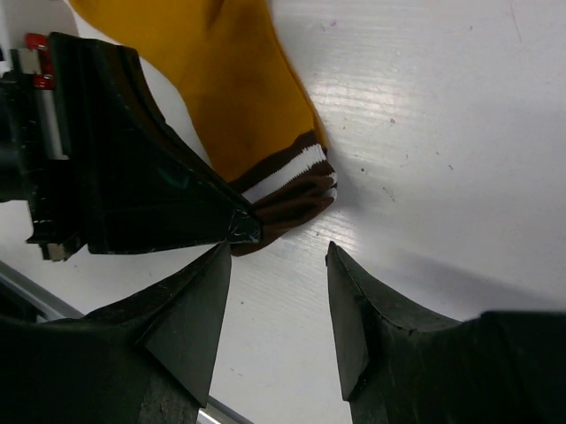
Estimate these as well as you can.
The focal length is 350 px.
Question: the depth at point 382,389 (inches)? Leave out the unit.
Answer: 2.5

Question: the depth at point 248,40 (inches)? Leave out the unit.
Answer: 8.8

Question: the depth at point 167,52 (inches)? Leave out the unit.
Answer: 9.9

